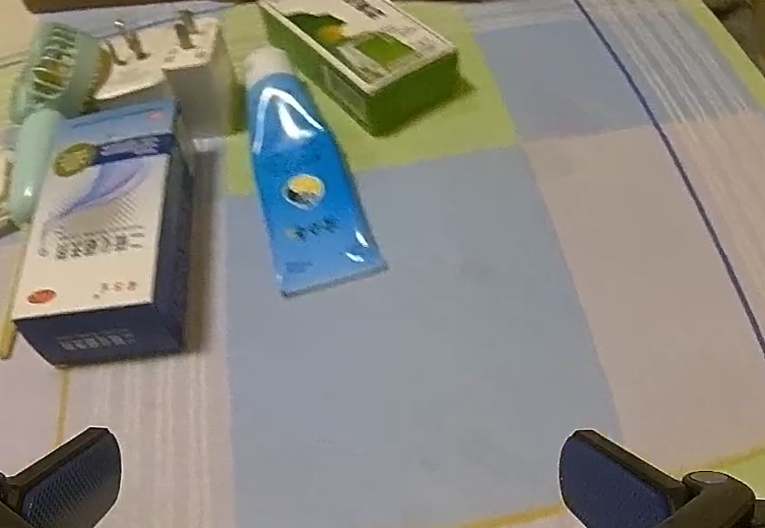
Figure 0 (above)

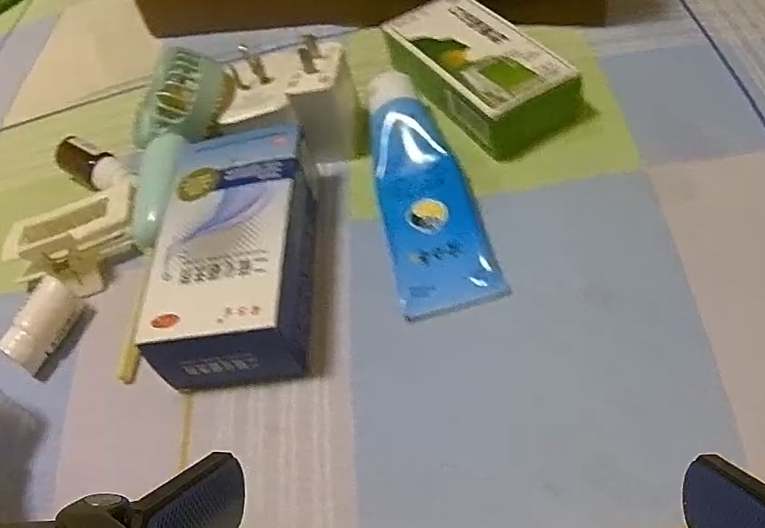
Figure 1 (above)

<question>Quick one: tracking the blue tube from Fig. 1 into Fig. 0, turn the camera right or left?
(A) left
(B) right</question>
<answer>(A)</answer>
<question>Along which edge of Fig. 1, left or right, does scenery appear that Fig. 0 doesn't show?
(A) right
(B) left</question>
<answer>(B)</answer>
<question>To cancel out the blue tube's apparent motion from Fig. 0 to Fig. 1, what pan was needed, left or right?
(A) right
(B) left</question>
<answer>(A)</answer>
